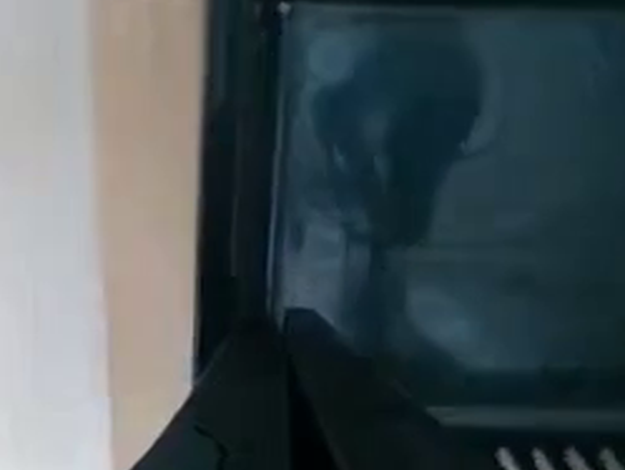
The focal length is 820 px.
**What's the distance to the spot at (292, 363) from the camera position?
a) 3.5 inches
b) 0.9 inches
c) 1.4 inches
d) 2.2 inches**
a

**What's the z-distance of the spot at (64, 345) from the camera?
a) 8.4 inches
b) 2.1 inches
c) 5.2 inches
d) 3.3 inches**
a

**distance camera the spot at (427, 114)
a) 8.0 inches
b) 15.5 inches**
a

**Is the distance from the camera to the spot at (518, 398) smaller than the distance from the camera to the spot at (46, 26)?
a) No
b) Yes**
a

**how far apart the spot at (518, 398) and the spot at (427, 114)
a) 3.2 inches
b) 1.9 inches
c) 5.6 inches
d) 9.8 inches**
a

